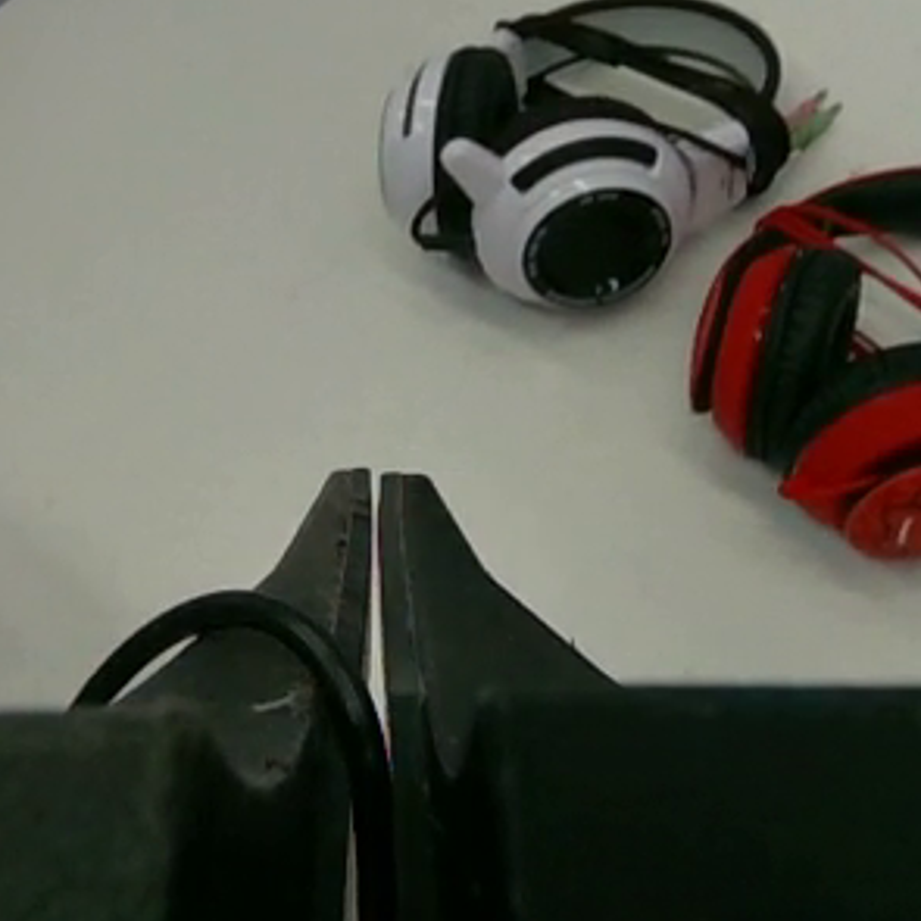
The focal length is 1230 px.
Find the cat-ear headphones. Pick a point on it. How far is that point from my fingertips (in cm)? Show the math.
Where the fingertips would meet: at (371, 477), depth ≈ 14.9 cm
Cat-ear headphones: at (569, 195), depth ≈ 50.5 cm
Ahead = object depth − fingertip depth = 50.5 − 14.9 = 35.6 cm
Right of the fingertips ≈ 7.7 cm
Down from the fingertips ≈ -6.0 cm
Straight-line distance = √(ahead² + right² + down²) = √(35.6² + 7.7² + (-6.0)²) = 36.9 cm
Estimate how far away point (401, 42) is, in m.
0.713
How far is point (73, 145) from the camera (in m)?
0.731
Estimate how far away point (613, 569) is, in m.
0.494
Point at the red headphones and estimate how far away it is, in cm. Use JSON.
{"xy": [903, 444], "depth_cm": 41.6}
